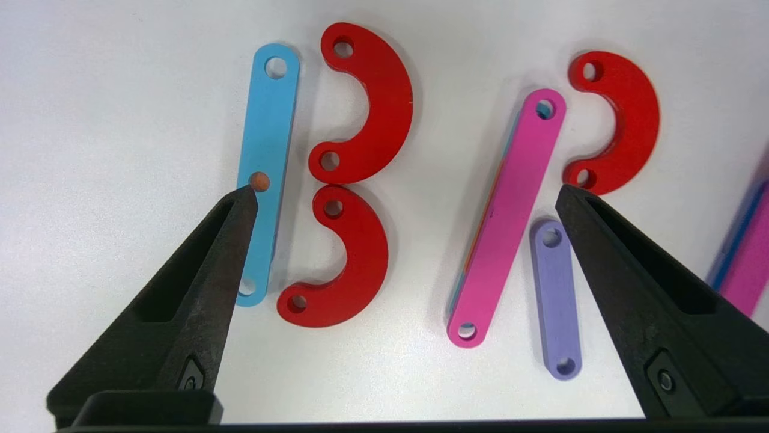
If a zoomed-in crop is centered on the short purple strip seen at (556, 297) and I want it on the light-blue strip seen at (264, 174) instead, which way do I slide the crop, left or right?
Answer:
left
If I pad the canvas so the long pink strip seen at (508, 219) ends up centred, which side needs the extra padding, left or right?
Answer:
right
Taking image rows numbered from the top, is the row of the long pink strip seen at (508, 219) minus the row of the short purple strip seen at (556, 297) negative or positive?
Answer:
negative
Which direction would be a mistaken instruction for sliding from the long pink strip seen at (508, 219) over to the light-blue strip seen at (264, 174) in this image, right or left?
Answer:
right
